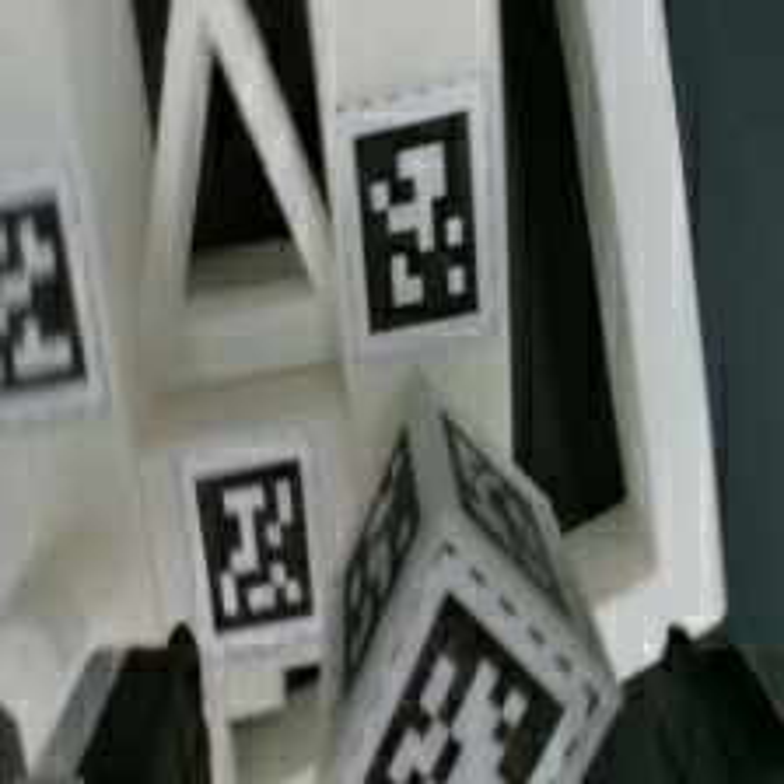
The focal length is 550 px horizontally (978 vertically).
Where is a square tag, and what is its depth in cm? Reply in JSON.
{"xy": [414, 166], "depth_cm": 9.4}
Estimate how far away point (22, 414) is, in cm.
10.0
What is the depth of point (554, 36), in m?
0.188
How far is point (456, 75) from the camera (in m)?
0.091
